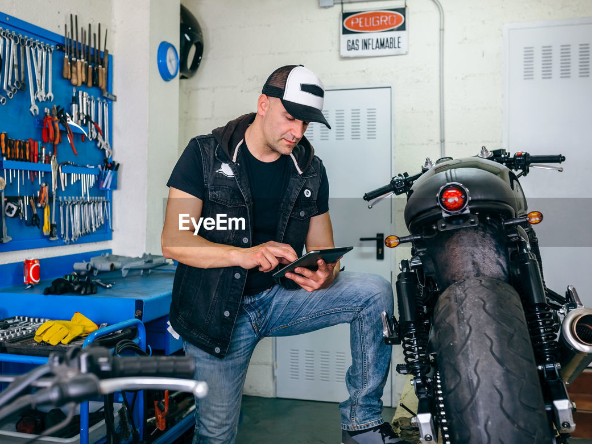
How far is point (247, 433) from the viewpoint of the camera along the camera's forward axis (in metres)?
3.15

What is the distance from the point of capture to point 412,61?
3.69 m

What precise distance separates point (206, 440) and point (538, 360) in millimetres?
1160

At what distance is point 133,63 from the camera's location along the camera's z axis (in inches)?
134

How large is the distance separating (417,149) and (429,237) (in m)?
2.34

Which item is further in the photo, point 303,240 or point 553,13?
point 553,13

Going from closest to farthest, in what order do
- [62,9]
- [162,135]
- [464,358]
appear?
[464,358], [62,9], [162,135]

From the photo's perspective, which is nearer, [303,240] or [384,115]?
[303,240]

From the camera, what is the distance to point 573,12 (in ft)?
11.4

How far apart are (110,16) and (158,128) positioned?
0.76 m

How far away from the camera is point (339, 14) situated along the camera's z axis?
3781 mm

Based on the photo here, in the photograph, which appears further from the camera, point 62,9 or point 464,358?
point 62,9

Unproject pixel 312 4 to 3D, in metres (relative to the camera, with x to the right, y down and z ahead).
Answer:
(0.11, -1.54, 3.82)

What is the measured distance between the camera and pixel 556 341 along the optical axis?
4.16ft

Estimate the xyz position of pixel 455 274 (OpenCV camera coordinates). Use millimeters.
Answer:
(398, 132, 1368)

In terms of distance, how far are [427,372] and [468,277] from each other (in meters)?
0.25

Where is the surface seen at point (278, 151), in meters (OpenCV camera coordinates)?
(-0.07, -0.27, 2.03)

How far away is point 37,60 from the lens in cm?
280

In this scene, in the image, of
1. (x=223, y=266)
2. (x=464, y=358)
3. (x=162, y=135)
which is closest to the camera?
(x=464, y=358)

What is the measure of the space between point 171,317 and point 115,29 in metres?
2.26

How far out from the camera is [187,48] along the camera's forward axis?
12.7ft

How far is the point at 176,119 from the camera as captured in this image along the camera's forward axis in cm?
374

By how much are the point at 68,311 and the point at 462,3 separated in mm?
3058
